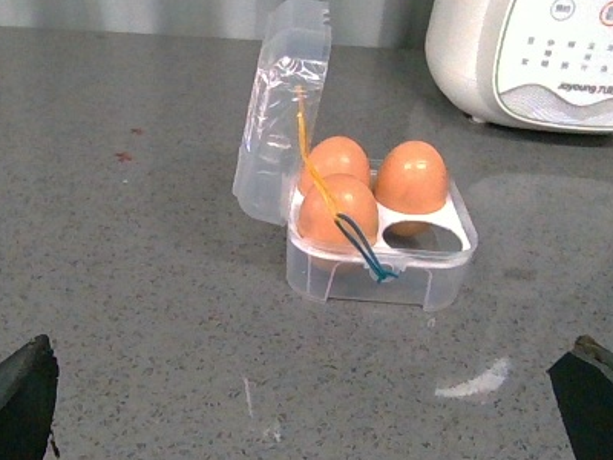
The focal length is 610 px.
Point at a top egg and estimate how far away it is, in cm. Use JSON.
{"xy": [413, 178], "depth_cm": 33.8}
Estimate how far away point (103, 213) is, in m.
0.39
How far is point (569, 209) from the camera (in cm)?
42.7
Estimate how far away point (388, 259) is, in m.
0.30
